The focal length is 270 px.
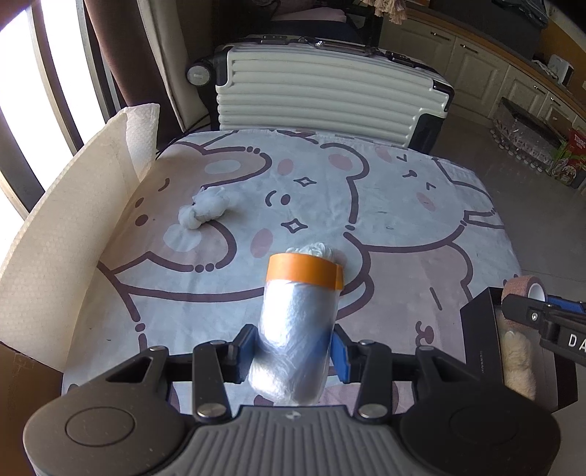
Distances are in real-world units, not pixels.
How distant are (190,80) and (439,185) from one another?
540 millimetres

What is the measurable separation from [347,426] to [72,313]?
410 millimetres

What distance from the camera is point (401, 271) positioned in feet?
1.19

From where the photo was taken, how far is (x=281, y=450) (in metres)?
0.05

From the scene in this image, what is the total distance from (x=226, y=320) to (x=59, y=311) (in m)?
0.24

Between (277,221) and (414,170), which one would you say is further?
(414,170)

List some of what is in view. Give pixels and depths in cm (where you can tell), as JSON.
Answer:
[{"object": "knotted white cloth ball", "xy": [207, 210], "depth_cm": 36.5}, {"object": "white foam sheet", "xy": [62, 234], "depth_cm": 26.1}, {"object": "bear-print cloth", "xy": [403, 219], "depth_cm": 41.4}, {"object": "orange tape band", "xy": [303, 271]}, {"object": "ribbed white suitcase", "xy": [322, 99], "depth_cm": 46.0}, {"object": "black box", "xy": [479, 352], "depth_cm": 27.0}]

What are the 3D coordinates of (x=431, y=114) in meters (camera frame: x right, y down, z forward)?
(0.290, -0.320, 0.448)

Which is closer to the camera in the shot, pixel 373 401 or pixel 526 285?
pixel 373 401

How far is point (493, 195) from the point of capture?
2.545 ft

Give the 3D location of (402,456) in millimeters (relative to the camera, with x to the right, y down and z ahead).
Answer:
(23, 40, 45)

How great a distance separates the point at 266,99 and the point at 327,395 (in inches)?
20.37

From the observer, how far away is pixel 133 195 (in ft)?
1.43

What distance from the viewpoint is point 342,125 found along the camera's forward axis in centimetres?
50.9

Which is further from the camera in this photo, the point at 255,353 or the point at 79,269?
the point at 79,269

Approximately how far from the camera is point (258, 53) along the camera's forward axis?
0.38 metres

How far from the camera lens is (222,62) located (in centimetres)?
39.3

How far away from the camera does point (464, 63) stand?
0.85m
